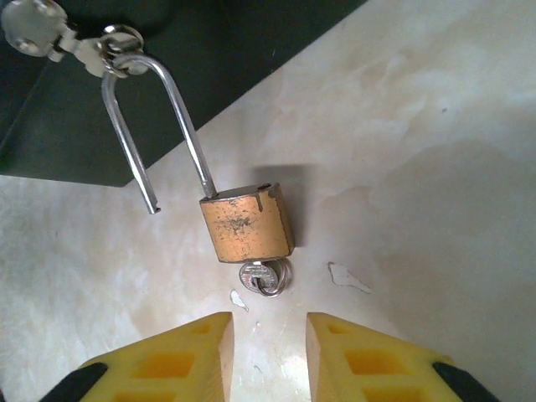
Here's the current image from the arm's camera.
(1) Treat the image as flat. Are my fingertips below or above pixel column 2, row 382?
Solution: above
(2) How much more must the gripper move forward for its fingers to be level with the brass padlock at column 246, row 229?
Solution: 3.1 centimetres
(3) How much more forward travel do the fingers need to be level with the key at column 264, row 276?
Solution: 3.3 centimetres
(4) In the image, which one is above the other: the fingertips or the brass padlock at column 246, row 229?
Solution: the brass padlock at column 246, row 229
